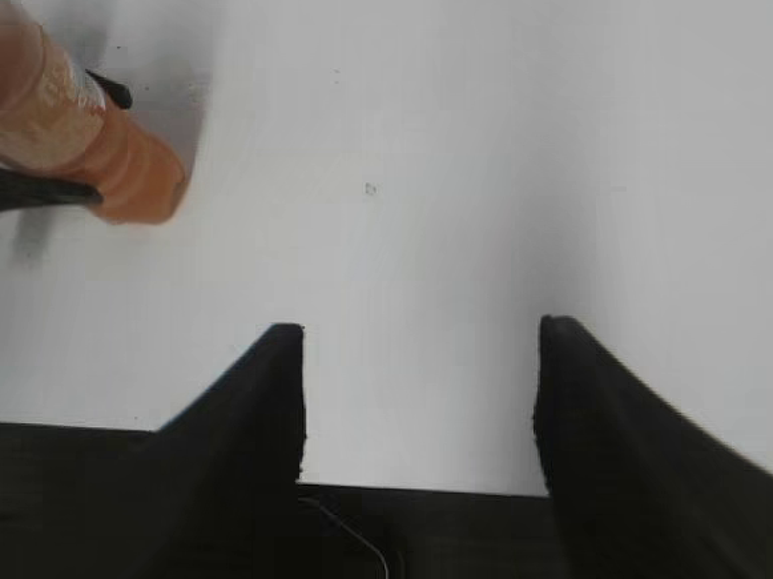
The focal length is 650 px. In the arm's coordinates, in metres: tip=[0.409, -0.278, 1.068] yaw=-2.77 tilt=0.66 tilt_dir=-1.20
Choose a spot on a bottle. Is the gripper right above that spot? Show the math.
Bottle: at (80, 127)
Going straight down, the gripper lands at: (415, 385)
Offset right in the image ≈ -0.158 m
Offset up in the image ≈ 0.122 m
Image right, in the arm's axes = (cos(yaw), sin(yaw)) = (cos(-2.77), sin(-2.77)) = (-0.932, -0.363)
Image up, in the arm's axes = (-sin(yaw), cos(yaw)) = (0.363, -0.932)
Move = offset right × image right + offset up × image up = -0.158 × (-0.932, -0.363) + 0.122 × (0.363, -0.932) = (0.192, -0.056) m
Goal = tip + move = (0.409, -0.278) + (0.192, -0.056) = (0.601, -0.334) m
Length of the move = √(0.192² + (-0.056)²) = 0.200 m
Lined up (within 0.02 m)? 0.200 ≥ 0.02, so no
